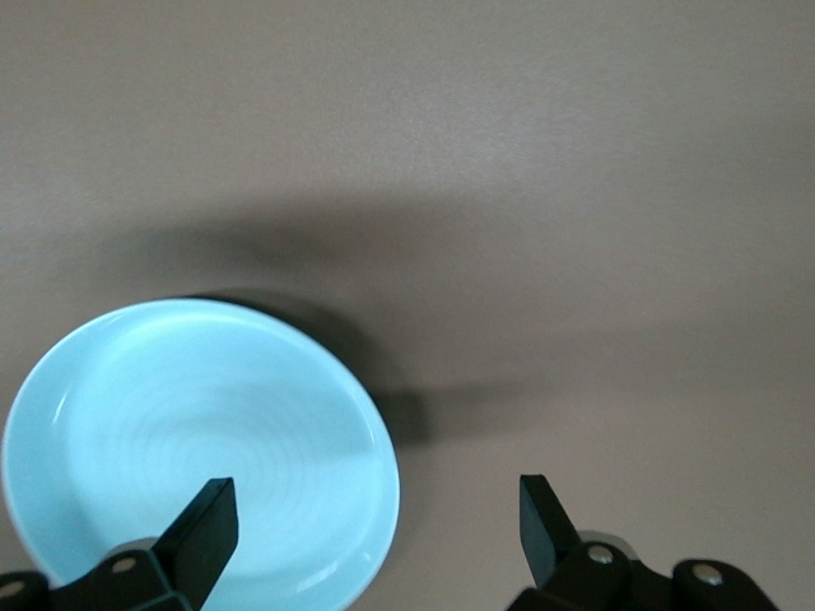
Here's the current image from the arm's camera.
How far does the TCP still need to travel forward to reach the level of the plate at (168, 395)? 8.2 cm
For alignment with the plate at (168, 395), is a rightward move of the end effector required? No
